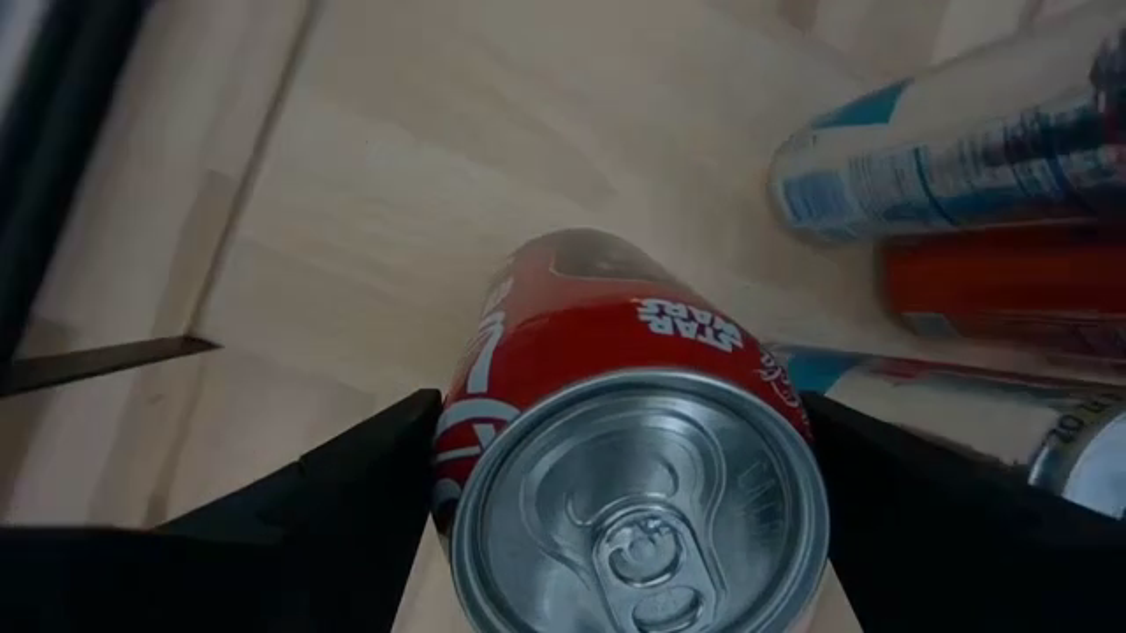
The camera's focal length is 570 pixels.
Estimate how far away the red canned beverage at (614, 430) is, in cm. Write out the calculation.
Real size ≈ 5.5 cm
Opposite edges: (438, 430), (808, 430)
Size in the image = 808 - 438 = 370 px
Depth = focal length × real size / size in the image = 570 × 5.5 / 370 = 8.5 cm
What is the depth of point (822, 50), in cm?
25.0
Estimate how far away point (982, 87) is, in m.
0.14
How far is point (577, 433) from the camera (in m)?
0.08
